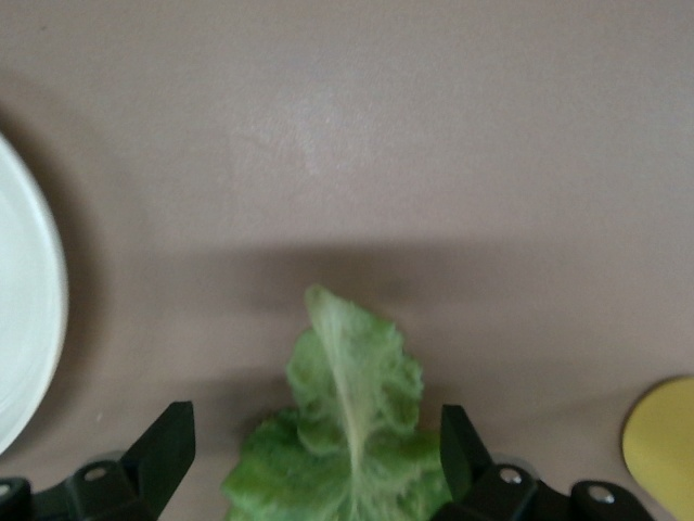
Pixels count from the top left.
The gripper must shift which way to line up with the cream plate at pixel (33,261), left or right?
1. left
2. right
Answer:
1.
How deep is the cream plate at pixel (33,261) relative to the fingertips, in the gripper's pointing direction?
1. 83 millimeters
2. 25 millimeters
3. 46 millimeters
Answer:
2.
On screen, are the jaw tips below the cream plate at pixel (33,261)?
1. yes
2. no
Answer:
1.
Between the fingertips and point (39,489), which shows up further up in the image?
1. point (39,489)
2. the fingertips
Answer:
2.
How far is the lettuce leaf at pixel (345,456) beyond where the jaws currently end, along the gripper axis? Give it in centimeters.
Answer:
2.3 centimeters.
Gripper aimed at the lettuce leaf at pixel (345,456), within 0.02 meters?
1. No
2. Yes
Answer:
1.
